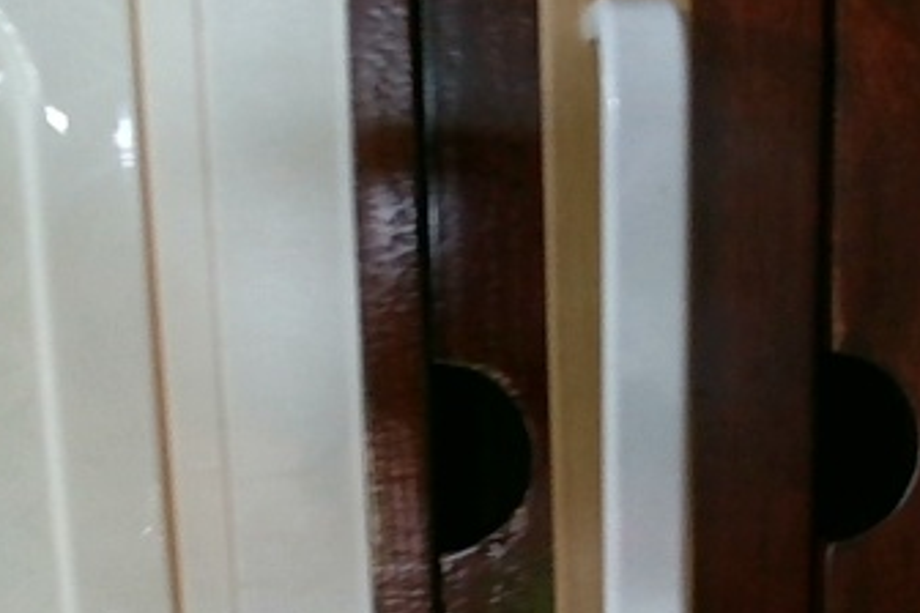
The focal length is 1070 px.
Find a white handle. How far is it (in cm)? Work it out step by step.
Position in the image: (639, 34)
Edge pixels: (603, 424), (685, 423)
Span in the image = √((685 − 603)² + (424 − 423)²) = 82 px
Real span ≈ 1.4 cm
Distance from the camera = focal length × real span ÷ span in the image = 1070 × 1.4 ÷ 82 = 18.3 cm
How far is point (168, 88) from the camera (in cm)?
20.3
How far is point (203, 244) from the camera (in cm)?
20.9
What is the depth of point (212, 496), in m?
0.218
